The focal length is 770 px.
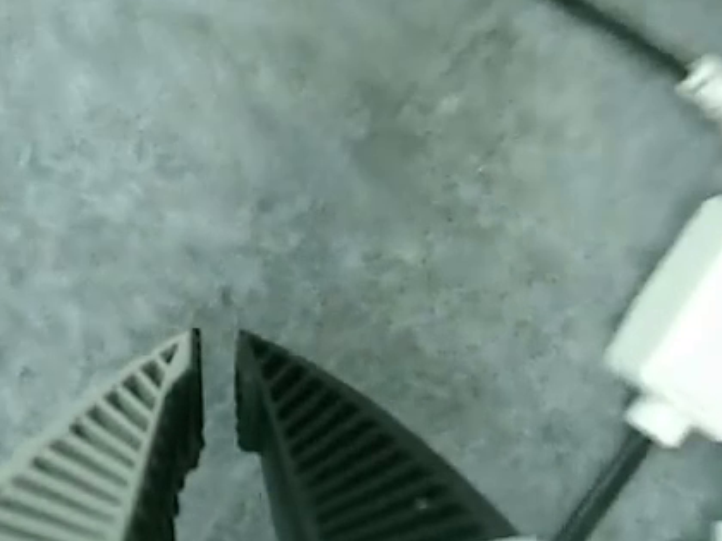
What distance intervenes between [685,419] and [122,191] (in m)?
0.131

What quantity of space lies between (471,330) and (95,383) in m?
0.082

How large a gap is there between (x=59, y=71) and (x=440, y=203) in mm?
88

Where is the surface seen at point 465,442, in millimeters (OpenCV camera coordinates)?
(22, 37, 174)

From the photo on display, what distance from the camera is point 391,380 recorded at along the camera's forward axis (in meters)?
0.169

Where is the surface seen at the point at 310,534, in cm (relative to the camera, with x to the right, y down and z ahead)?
(-0.6, 2.9, 8.8)

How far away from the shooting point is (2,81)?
147mm

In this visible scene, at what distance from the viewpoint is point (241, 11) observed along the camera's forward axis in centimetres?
16.7

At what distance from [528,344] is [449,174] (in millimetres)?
43

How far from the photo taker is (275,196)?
0.540 ft

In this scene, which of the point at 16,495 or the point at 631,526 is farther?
the point at 631,526

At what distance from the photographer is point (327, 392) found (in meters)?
0.113

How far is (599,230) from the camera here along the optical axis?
19.2cm

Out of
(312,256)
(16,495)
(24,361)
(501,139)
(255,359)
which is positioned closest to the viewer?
(16,495)

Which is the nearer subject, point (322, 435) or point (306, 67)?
point (322, 435)

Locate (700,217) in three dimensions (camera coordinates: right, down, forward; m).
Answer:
(0.078, -0.013, 0.189)

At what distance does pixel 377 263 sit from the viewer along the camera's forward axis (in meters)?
0.171

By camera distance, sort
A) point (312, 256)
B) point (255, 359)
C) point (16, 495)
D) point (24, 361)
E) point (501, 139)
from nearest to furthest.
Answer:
point (16, 495)
point (255, 359)
point (24, 361)
point (312, 256)
point (501, 139)

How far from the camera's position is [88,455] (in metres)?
0.094

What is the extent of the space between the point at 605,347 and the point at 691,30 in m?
0.089

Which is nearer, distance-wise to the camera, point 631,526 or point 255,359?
point 255,359

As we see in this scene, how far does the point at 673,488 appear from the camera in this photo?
19.2cm

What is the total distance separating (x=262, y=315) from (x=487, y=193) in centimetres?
6.1
